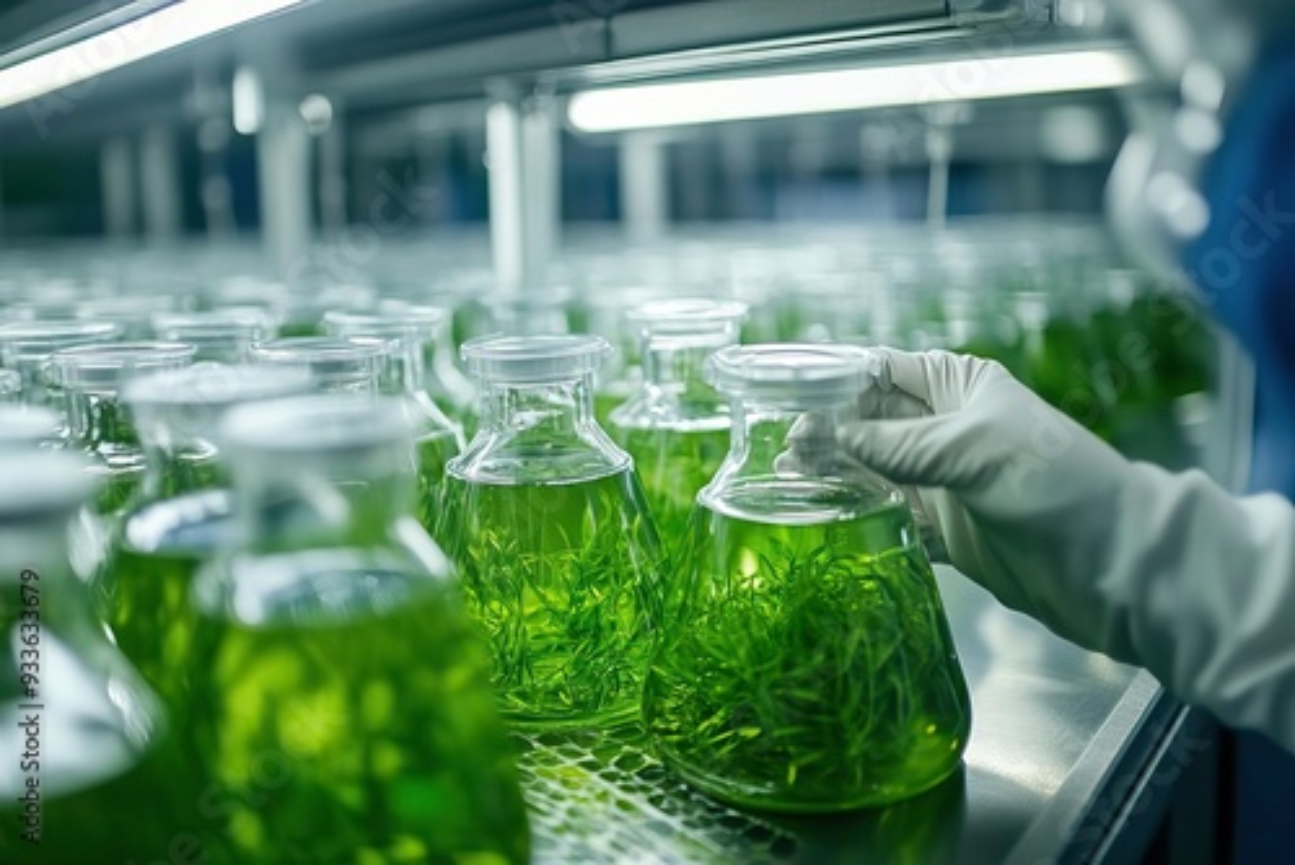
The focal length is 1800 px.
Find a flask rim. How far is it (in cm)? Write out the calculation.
Position in the image: (314, 423)
Edges: (221, 428), (405, 420)
Size in the image = sqrt((405 - 221)**2 + (428 - 420)**2) = 184 px
Physical size ~ 6.1 cm
Distance from the camera = focal length * physical size / size in the image = 1800 * 6.1 / 184 = 59.7 cm
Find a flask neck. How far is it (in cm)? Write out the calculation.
Position in the image: (325, 498)
Edges: (236, 506), (415, 488)
Size in the image = sqrt((415 - 236)**2 + (506 - 488)**2) = 180 px
Physical size ~ 6.1 cm
Distance from the camera = focal length * physical size / size in the image = 1800 * 6.1 / 180 = 61.0 cm
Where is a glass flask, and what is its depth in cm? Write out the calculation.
Position in the image: (804, 609)
Edges: (783, 345), (819, 806)
Size in the image = sqrt((819 - 783)**2 + (806 - 345)**2) = 462 px
Physical size ~ 19.1 cm
Distance from the camera = focal length * physical size / size in the image = 1800 * 19.1 / 462 = 74.4 cm
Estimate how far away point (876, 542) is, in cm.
74.9
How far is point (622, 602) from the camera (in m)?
0.80
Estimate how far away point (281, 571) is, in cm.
61.5
